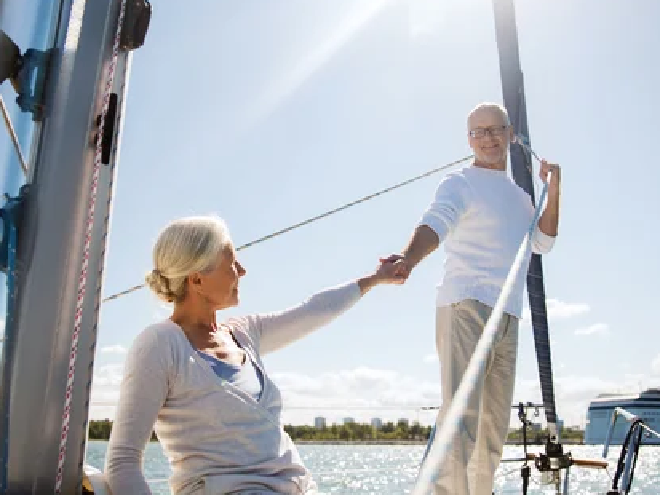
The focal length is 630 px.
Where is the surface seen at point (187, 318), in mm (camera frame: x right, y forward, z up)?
(-334, 1460, -167)

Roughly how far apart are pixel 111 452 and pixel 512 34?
3.47 meters

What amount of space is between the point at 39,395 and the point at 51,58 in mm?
719

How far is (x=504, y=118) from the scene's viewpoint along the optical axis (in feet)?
8.11

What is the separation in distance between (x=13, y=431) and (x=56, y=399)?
0.10 m

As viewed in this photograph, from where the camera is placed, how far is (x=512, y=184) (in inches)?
101

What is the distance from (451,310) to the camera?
227 cm

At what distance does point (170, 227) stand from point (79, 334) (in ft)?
1.03

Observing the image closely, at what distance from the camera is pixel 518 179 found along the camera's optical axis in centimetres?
367

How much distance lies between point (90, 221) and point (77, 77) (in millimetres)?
334

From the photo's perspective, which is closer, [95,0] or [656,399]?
[95,0]

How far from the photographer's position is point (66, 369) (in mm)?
1313

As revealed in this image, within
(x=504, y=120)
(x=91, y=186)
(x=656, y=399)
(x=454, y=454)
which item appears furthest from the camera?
(x=656, y=399)

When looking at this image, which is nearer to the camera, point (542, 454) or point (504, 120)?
point (504, 120)

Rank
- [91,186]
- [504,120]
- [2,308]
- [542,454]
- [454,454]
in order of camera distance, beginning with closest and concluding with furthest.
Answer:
[2,308], [91,186], [454,454], [504,120], [542,454]

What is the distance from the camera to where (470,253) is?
2.33 m

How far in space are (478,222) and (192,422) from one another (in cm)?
143

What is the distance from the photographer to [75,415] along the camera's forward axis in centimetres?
134

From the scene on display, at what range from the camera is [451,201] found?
7.59ft

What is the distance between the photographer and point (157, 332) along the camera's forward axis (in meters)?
1.32

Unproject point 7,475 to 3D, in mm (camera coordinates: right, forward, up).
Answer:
(-618, 1185, -436)

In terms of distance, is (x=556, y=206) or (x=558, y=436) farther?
(x=558, y=436)

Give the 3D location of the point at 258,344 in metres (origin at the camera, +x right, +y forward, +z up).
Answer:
(-0.19, 1.64, -0.25)
